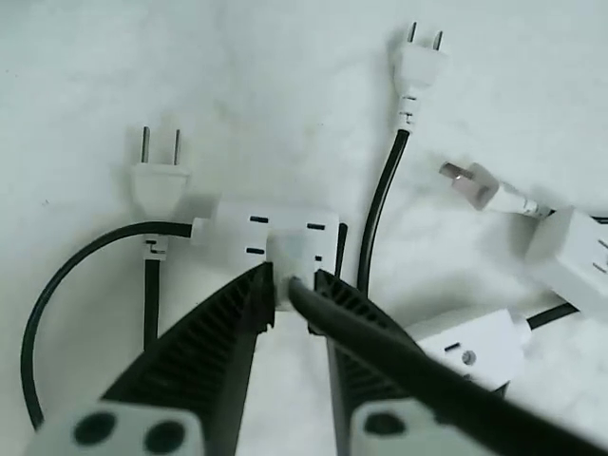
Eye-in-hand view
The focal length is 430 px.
[request] Does the spot at 84,203 fall at a range of less than 370 millimetres from the camera? Reply YES or NO.
[reply] YES
[request] How far into the scene is the spot at 496,323, counting from the camera? A rough figure will do. Say it as you would aloud.
[reply] one hundred sixty-seven millimetres
[request] How far into the scene is the spot at 384,197, counting from the camera? A rough figure will do. Say it as you would aloud.
[reply] one hundred eighty-four millimetres
